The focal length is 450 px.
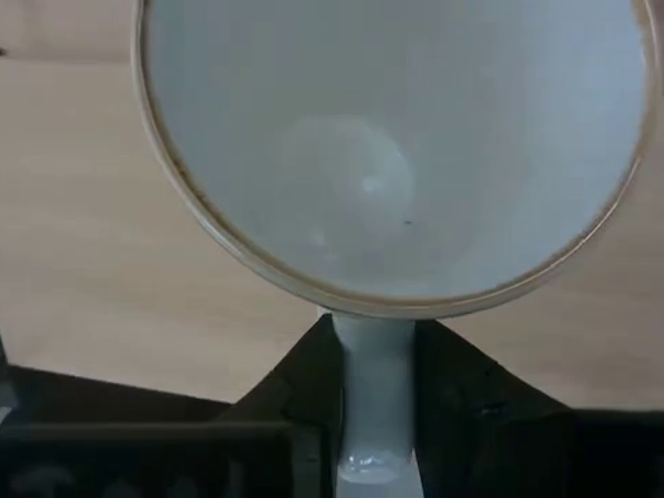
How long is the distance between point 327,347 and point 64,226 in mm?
224

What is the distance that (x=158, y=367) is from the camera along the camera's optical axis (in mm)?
279

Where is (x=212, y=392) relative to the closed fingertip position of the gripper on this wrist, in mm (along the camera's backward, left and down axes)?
(-169, 83, 71)

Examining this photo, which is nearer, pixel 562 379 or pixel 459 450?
pixel 459 450

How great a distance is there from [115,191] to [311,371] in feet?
0.659

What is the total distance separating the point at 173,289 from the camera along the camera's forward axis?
25.3cm

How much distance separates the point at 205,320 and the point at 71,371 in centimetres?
11.4

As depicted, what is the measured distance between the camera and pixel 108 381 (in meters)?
0.290

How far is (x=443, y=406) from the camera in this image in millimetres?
75

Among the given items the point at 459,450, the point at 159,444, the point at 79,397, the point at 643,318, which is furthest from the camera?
the point at 79,397

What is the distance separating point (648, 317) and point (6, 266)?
35.3cm

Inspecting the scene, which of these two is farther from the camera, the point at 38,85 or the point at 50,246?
the point at 50,246

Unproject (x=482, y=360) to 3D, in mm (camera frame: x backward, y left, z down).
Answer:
(-78, -26, 19)

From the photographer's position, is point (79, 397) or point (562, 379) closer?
point (562, 379)

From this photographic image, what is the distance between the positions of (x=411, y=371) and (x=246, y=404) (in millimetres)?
37

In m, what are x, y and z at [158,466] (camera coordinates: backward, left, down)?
(-0.035, 0.014, 0.017)

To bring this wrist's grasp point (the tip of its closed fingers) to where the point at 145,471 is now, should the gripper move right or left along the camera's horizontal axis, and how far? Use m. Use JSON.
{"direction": "left", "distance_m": 0.022}

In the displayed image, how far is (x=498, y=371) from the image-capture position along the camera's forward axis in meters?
0.074

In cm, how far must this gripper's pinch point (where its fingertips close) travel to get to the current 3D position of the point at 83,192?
19.7

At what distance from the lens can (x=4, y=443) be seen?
0.113 feet

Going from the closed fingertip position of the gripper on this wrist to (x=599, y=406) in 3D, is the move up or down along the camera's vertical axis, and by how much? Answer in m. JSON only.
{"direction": "down", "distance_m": 0.062}

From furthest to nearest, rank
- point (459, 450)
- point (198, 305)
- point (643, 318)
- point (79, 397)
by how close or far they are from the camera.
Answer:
1. point (79, 397)
2. point (198, 305)
3. point (643, 318)
4. point (459, 450)

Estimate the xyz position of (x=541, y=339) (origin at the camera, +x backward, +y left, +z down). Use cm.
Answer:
(-22.7, -10.5, 4.5)

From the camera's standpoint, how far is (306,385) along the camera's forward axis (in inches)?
2.72

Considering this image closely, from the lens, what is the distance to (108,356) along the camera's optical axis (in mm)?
282

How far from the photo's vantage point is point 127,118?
21.6cm

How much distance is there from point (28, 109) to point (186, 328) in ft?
0.467
